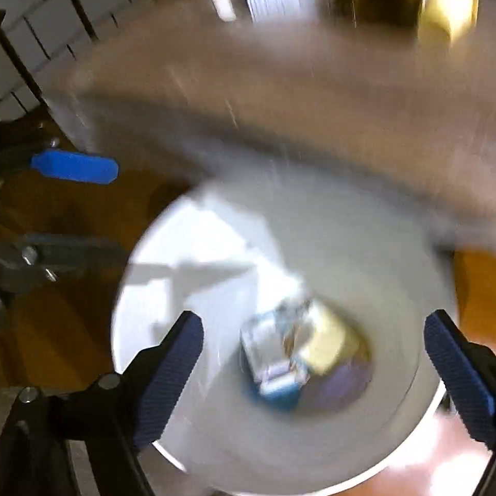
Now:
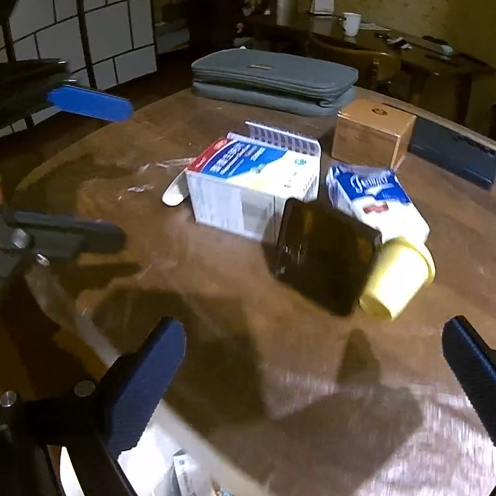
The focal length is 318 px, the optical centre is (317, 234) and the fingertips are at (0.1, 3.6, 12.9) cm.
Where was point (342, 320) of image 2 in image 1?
[407, 46]
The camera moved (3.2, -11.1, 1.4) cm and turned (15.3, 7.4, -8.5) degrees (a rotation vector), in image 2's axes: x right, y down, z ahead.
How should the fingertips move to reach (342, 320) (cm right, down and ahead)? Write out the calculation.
Same point in image 1: (407, 46)
Lens distortion: too large to triangulate
Depth by eye ≈ 18.5 cm
Right of the camera = (x - centre x) · depth / focal length = (342 - 317) · 18.5 / 318 = 1.5 cm
Down from the camera = (y - centre y) · depth / focal length = (320 - 234) · 18.5 / 318 = 5.0 cm
Offset = (right, down, depth) - fingertips = (1.5, 5.0, 18.5) - (0.1, 3.6, 12.9) = (1.4, 1.4, 5.6) cm
Would the fingertips close on that exact spot? no
